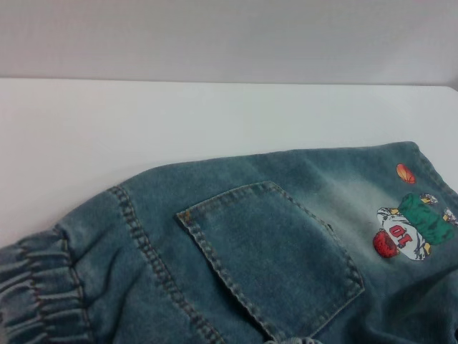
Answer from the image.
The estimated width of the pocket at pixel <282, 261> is 12cm.
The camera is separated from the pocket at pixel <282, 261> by 33cm.
